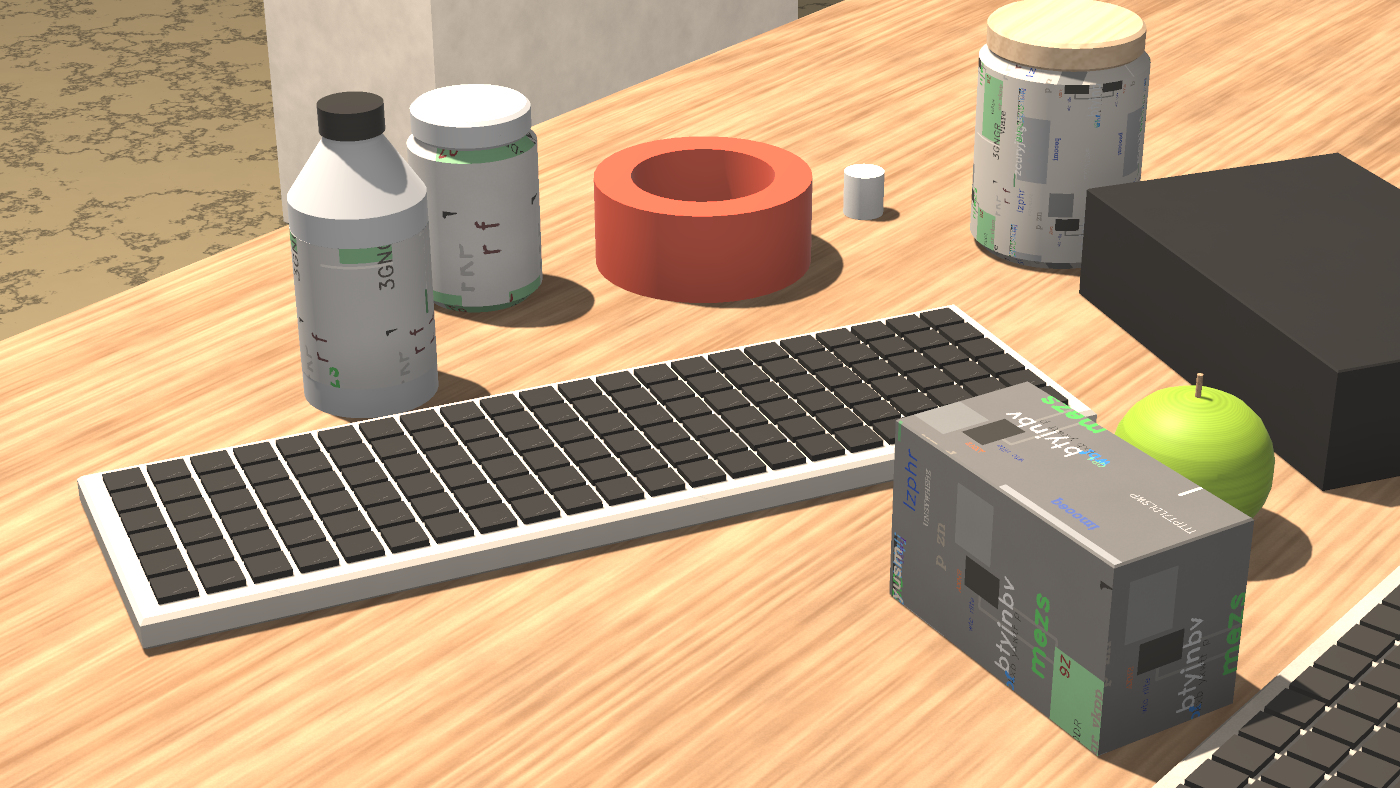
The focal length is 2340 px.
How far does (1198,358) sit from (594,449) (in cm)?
29.5

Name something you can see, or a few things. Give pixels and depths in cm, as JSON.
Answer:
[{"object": "cap", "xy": [863, 191], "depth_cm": 129.1}, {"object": "jar", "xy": [479, 194], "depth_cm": 115.7}]

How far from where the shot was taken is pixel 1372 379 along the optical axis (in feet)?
3.289

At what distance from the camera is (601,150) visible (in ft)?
4.586

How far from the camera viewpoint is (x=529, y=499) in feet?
3.225

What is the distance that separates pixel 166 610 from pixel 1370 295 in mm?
550

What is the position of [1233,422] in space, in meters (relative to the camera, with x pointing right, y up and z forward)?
(0.217, -0.012, 0.953)

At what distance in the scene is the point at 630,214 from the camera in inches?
46.98

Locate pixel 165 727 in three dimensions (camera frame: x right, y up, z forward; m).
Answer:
(-0.198, -0.123, 0.865)

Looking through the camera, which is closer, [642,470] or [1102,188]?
[642,470]

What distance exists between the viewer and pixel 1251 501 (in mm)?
955

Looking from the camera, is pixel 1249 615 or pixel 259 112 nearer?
pixel 1249 615

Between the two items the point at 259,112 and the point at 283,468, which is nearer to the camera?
the point at 283,468

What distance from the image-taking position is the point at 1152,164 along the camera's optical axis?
1.373 metres

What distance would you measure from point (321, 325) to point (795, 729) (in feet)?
1.093

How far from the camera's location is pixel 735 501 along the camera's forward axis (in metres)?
0.998

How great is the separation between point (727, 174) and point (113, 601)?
1.502 feet

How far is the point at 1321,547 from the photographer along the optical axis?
978mm
